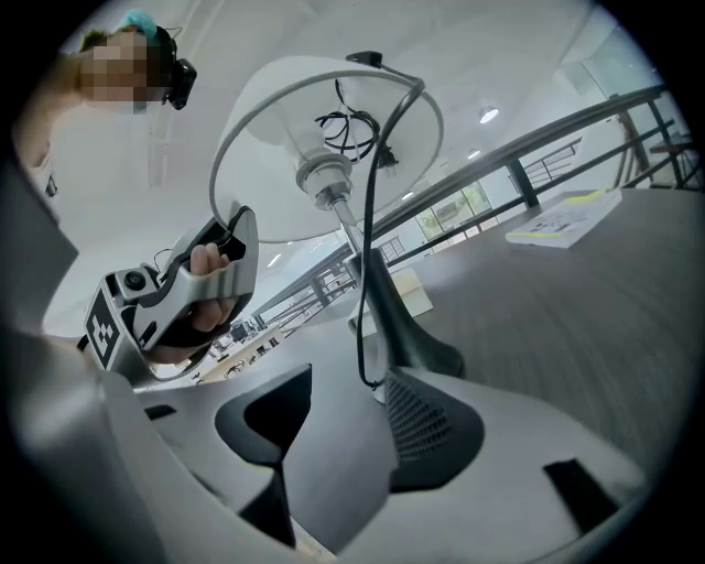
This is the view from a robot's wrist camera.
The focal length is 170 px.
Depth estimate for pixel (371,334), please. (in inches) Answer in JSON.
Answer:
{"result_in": 12.4}
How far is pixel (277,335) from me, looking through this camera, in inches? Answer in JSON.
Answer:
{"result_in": 60.3}
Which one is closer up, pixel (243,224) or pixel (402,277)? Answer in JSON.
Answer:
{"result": "pixel (243,224)"}
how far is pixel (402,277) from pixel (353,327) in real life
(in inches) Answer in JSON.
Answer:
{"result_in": 6.8}
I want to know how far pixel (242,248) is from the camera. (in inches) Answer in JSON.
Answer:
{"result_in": 4.9}
